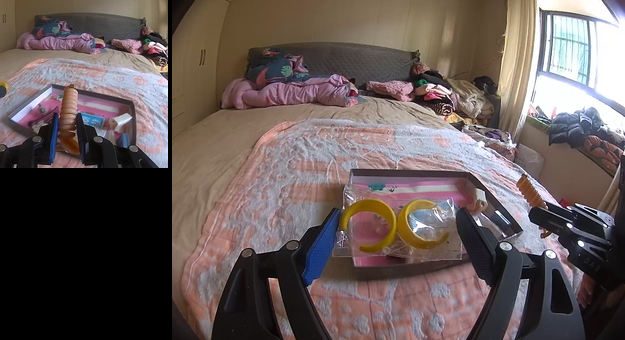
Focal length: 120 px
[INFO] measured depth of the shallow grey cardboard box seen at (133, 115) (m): 0.30
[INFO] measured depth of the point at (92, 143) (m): 0.07
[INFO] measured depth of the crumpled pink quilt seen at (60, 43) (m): 1.37
